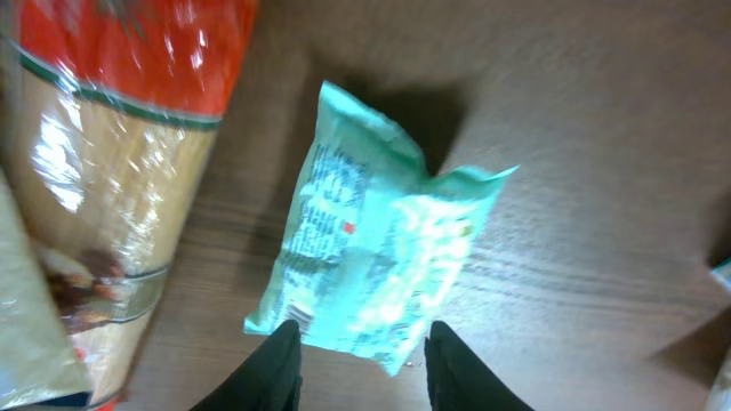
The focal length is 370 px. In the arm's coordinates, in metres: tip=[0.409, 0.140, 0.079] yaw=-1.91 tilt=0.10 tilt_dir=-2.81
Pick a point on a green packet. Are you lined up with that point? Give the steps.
Green packet: at (386, 223)
Where the gripper would land: (354, 234)
Offset right in the picture ~ 0.012 m
Offset up in the picture ~ 0.004 m
Picture right, in the arm's axes = (cos(yaw), sin(yaw)) = (cos(-1.91), sin(-1.91)) = (-0.333, -0.943)
Picture up, in the arm's axes = (-sin(yaw), cos(yaw)) = (0.943, -0.333)
Move = offset right * picture right + offset up * picture up = 0.012 * (-0.333, -0.943) + 0.004 * (0.943, -0.333) = (0.000, -0.013) m
Goal = tip + move = (0.409, 0.140) + (0.000, -0.013) = (0.409, 0.127) m
Length of the move = sqrt(0.000**2 + (-0.013)**2) = 0.013 m
Lined up (within 0.02 m)? 0.013 < 0.02, so yes
